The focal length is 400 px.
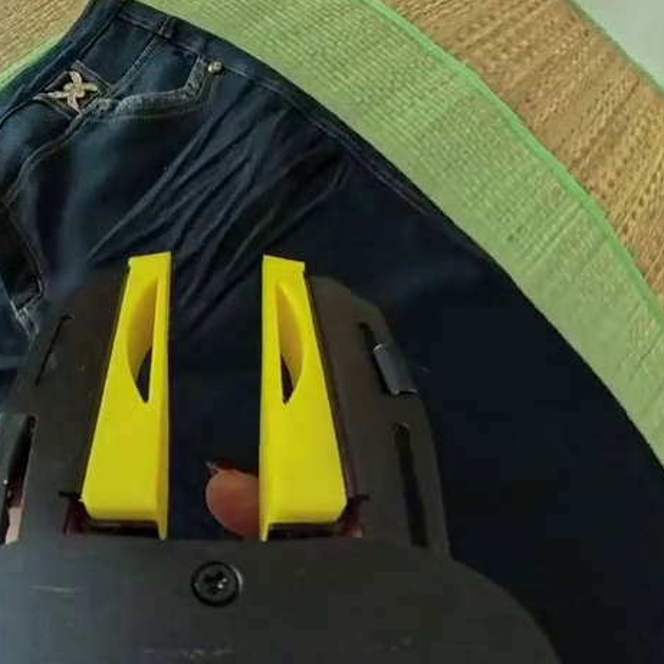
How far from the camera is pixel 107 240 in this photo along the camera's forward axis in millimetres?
244

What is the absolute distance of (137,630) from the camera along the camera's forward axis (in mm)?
41

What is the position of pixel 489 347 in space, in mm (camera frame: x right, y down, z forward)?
(114, 13, 290)

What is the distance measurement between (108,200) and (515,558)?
403 mm

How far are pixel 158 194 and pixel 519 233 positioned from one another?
0.28 m

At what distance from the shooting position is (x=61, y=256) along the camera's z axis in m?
0.23

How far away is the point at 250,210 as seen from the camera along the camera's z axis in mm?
275

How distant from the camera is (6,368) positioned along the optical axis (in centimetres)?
22.3

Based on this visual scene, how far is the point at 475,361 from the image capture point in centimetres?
28.7

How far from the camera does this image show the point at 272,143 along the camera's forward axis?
0.28 m

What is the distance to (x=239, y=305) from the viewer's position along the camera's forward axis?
26.4 centimetres

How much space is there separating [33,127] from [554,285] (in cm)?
45.1

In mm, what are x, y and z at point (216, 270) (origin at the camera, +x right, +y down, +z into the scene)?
(-78, -41, 264)

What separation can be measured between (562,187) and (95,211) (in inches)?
15.38

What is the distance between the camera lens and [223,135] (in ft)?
0.91

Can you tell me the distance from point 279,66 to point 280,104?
54mm

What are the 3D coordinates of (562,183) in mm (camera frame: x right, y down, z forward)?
(215, -121, 328)

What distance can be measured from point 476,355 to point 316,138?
198mm
